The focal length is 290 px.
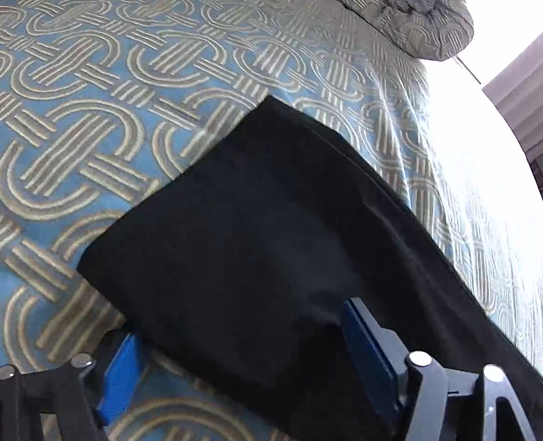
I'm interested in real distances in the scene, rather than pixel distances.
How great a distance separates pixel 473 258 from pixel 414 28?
0.481 meters

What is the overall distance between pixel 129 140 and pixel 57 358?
0.114 m

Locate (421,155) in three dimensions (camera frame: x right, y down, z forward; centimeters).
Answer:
(16.0, -7.0, 27.1)

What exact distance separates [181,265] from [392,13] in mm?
638

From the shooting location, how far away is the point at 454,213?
0.267 meters

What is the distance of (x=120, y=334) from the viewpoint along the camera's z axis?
0.087 meters

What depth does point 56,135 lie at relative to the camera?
119 mm

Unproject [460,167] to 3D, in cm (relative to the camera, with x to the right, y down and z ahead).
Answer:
(26.2, -7.6, 33.2)

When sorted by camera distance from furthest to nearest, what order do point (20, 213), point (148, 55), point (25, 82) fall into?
point (148, 55) → point (25, 82) → point (20, 213)

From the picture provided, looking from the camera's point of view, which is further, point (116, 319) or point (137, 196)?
point (137, 196)

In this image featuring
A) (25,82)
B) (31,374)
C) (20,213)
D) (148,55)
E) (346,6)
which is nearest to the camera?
(31,374)

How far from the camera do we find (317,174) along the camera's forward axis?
0.162 metres

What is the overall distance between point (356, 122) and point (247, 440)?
0.250 m

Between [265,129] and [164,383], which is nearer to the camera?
[164,383]

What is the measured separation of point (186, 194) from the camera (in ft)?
0.436

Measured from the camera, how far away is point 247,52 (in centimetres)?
22.2

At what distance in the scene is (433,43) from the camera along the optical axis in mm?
445

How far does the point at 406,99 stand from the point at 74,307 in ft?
1.299

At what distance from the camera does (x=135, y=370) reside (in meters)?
0.084

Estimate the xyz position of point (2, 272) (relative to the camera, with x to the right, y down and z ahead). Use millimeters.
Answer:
(-114, 21, 81)

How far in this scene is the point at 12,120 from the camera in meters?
0.107

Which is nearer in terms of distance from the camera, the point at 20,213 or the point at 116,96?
the point at 20,213

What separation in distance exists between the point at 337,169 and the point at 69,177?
0.145 meters
